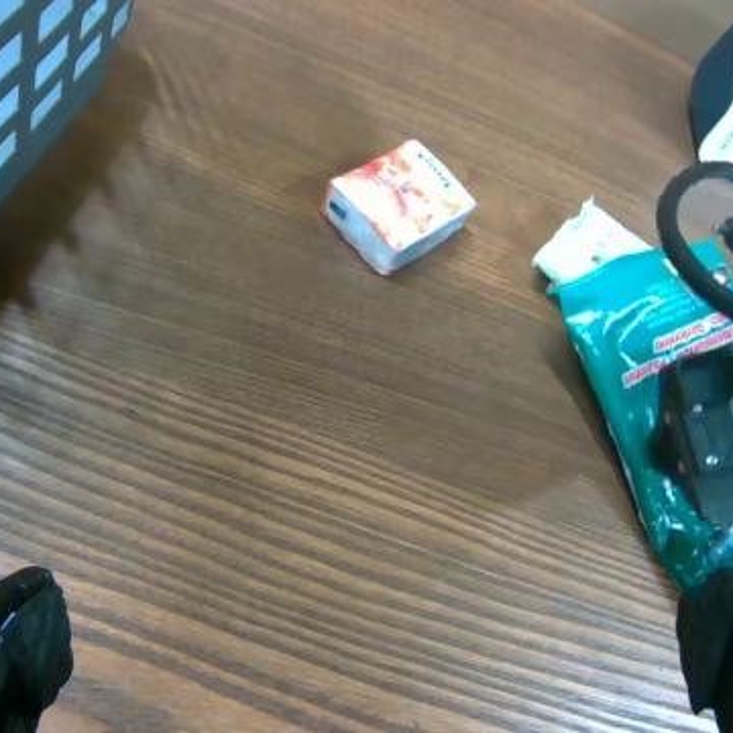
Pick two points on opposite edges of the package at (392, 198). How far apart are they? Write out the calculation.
Real span ≈ 5.7 cm
Edges: (367, 163), (428, 249)
Span in the image = √((428 − 367)² + (249 − 163)²) = 105 px
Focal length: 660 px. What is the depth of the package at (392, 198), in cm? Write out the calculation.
Distance from the camera = focal length × real span ÷ span in the image = 660 × 5.7 ÷ 105 = 35.8 cm
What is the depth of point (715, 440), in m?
0.259
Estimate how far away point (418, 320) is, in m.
0.355
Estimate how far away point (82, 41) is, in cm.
27.1
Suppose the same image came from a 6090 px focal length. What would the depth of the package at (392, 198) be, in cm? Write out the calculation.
Distance from the camera = focal length × real span ÷ span in the image = 6090 × 5.7 ÷ 105 = 330.6 cm
